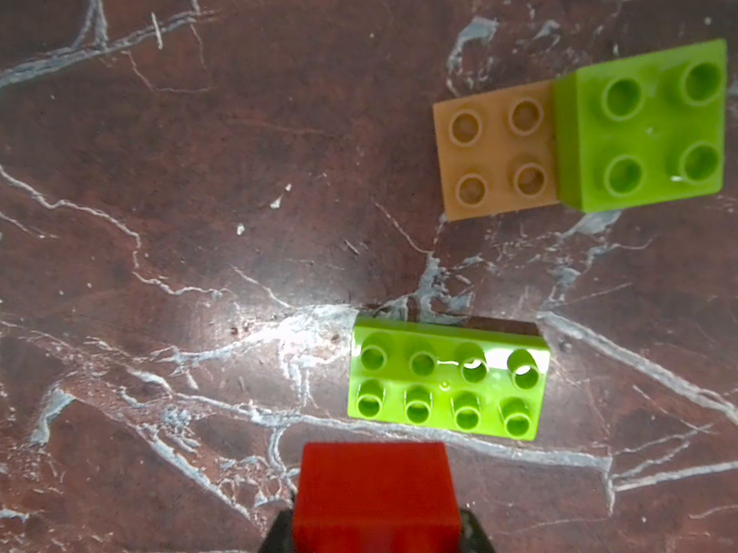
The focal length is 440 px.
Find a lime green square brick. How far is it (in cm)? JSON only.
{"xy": [429, 375], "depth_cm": 14.1}
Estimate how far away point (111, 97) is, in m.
0.14
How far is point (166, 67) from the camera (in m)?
0.14
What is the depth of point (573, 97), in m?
0.10
